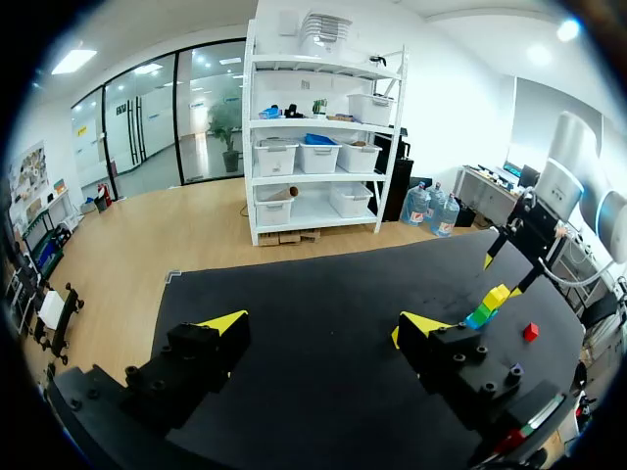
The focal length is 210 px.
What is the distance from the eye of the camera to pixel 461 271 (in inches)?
18.10

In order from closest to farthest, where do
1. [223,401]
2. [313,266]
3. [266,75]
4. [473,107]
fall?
[223,401] → [313,266] → [266,75] → [473,107]

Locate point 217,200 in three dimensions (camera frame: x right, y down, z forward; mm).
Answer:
(-1290, -477, 2252)

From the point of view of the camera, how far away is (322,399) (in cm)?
22.1

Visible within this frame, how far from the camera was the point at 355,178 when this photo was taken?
1.553m

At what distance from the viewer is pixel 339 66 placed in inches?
41.36

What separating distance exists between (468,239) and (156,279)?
191.7 centimetres

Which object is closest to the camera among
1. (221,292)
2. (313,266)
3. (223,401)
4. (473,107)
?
(223,401)

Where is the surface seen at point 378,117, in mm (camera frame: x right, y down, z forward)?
(408, -897, 1283)

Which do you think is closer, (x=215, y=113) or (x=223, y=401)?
(x=223, y=401)

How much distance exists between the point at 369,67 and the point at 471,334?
5.413 feet

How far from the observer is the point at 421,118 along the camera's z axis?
72.52 inches

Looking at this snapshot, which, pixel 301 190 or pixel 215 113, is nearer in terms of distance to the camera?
pixel 301 190

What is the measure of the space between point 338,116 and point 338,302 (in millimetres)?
1507

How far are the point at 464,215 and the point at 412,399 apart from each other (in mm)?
2637

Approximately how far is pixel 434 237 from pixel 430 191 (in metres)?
0.514

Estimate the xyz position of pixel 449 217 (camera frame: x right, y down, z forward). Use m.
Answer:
(1.311, -0.224, 1.852)

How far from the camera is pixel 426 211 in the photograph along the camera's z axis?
79.95 inches

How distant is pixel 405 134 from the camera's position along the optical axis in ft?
5.711

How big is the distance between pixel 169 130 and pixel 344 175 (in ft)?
8.740

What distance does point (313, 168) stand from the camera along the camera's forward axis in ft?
4.684

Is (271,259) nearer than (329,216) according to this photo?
Yes

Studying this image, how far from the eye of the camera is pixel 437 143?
2055mm
